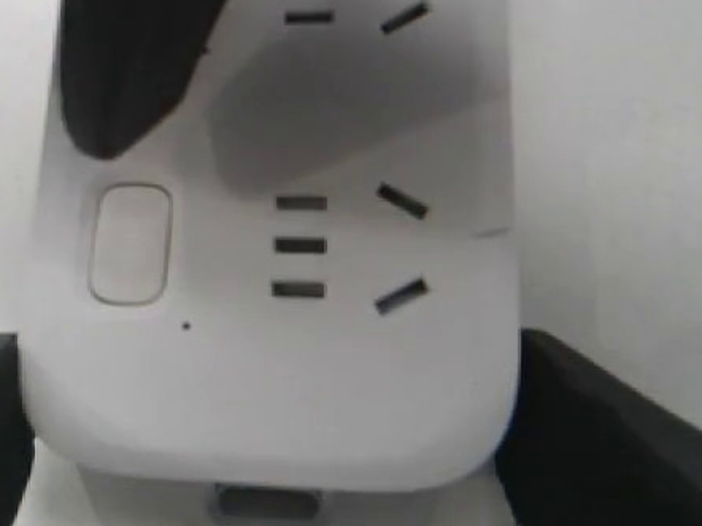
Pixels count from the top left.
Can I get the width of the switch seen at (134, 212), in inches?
approx. 0.4 inches
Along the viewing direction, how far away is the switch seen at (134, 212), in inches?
approx. 4.6 inches
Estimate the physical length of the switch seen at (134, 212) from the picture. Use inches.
approx. 0.7 inches
